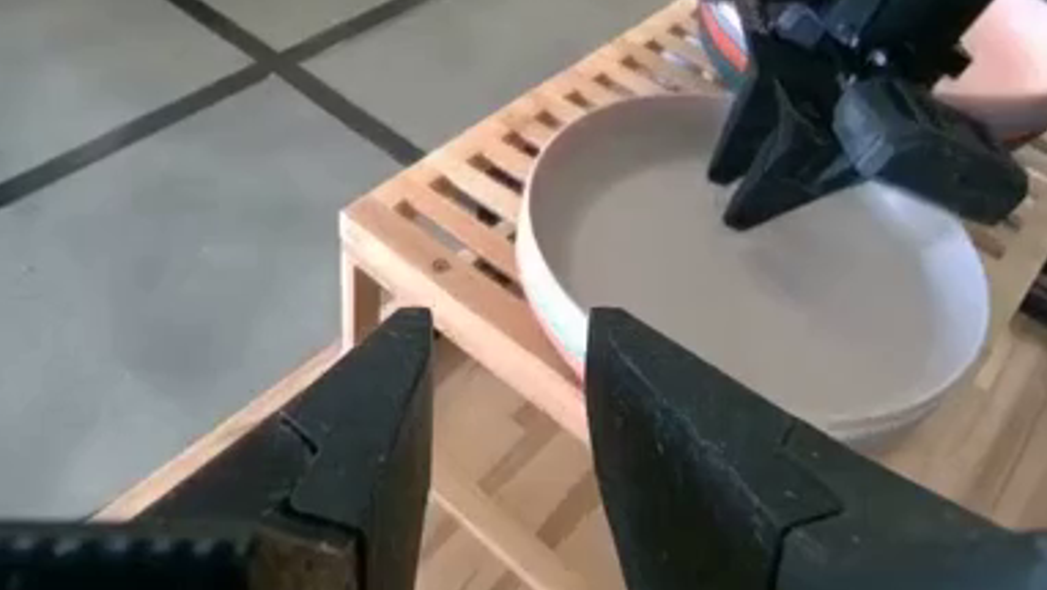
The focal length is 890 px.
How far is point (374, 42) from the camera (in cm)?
246.1
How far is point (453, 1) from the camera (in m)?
2.656
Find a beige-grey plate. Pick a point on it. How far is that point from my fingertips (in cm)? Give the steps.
Where the fingertips would meet: at (521, 348), depth: about 11.0 cm
Beige-grey plate: at (826, 305), depth: about 36.8 cm
Ahead = object depth - fingertip depth = 36.8 - 11.0 = 25.8 cm
Right of the fingertips: about 15.1 cm
Down from the fingertips: about 2.8 cm
Distance = sqrt(ahead^2 + right^2 + down^2) = sqrt(25.8^2 + 15.1^2 + 2.8^2) = 30.0 cm
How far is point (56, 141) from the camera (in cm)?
205.3
